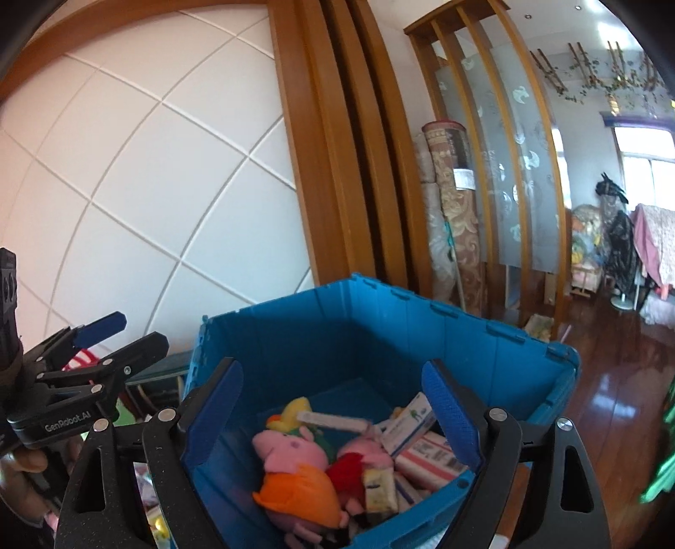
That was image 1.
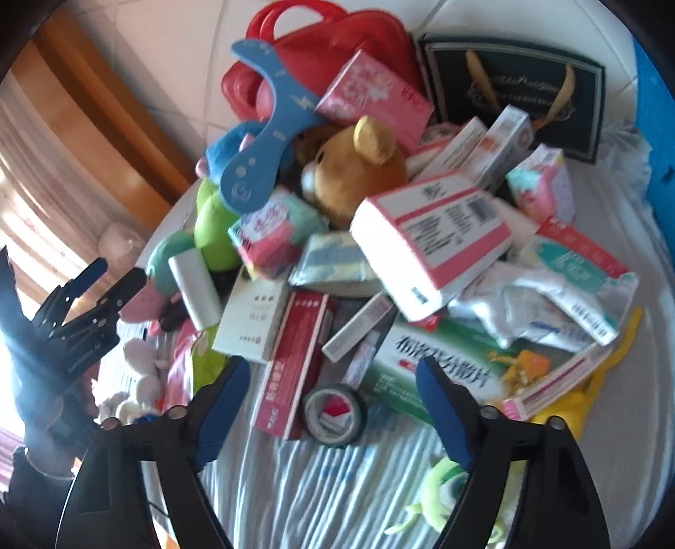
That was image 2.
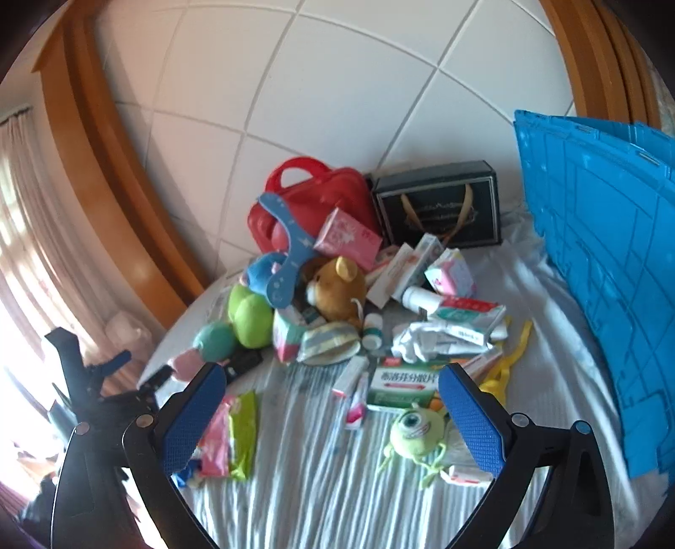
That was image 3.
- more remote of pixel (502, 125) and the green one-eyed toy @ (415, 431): Pixel (502, 125)
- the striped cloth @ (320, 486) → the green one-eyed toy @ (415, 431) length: 0.15 metres
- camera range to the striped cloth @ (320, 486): 0.27 metres
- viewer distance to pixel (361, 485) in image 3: 0.25 metres
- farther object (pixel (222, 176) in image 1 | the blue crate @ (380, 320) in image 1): Pixel (222, 176) in image 1
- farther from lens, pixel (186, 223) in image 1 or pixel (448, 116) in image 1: Pixel (448, 116) in image 1
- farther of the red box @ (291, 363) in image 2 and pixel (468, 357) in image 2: The red box @ (291, 363) in image 2
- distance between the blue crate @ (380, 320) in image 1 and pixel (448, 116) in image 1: 1.29 metres
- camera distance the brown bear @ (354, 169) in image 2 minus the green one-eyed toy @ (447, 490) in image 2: 0.10 metres
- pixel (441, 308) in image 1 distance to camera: 0.38 metres
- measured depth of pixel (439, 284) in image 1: 1.03 metres
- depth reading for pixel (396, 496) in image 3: 0.23 metres
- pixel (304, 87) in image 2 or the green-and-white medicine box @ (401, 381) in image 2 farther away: Pixel (304, 87) in image 2
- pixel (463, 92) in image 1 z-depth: 0.93 metres
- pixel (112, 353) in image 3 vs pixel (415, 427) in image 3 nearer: Pixel (415, 427) in image 3
